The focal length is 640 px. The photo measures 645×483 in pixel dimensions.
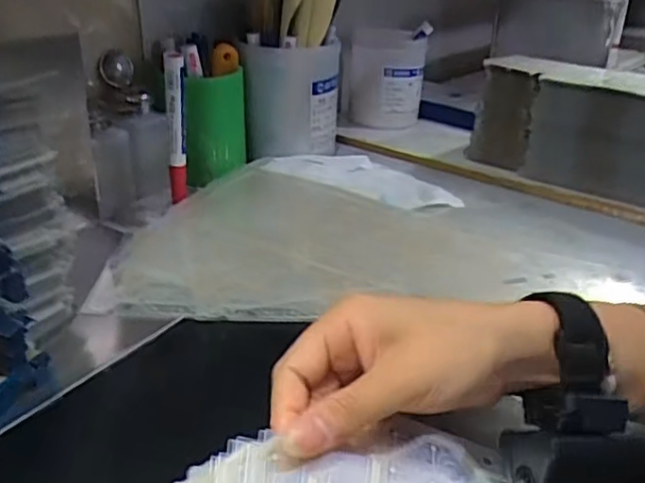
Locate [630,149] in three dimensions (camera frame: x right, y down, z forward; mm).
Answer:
(312, -93, 650)

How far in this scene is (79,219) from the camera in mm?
573

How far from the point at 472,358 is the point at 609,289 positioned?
0.29m

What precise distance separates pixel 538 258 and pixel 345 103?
17.13 inches

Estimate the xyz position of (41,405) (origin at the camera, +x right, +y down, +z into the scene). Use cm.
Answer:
(-16.7, 9.7, 38.1)

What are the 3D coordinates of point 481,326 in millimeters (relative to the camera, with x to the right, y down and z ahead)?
(72, 39, 290)

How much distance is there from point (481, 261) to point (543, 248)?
7.0 cm

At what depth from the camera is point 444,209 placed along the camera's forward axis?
24.53 inches

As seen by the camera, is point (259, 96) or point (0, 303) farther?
point (259, 96)

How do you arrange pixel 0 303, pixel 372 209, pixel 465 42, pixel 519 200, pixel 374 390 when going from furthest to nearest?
pixel 465 42, pixel 519 200, pixel 372 209, pixel 0 303, pixel 374 390

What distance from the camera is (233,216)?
57.3cm

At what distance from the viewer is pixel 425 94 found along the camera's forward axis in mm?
990

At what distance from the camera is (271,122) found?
0.70m

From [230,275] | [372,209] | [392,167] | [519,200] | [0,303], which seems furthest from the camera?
[392,167]

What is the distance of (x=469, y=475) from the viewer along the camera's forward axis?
0.961 ft

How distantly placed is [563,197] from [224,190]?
35.5 centimetres

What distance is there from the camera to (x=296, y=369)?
0.29 m

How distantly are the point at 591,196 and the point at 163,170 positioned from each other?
1.448 ft

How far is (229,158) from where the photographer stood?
669 millimetres

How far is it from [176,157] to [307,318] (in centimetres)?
22.4

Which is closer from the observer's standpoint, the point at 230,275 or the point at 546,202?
the point at 230,275

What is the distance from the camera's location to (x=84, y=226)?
577mm

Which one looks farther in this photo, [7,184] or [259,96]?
[259,96]
